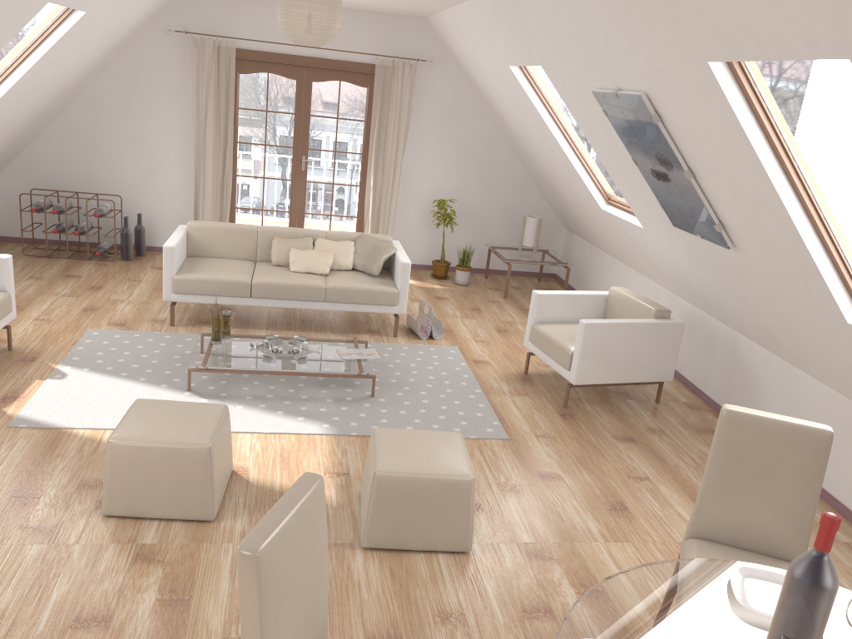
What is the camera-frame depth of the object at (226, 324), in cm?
502.5
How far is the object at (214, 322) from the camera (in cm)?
488.2
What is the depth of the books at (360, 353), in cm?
502.4
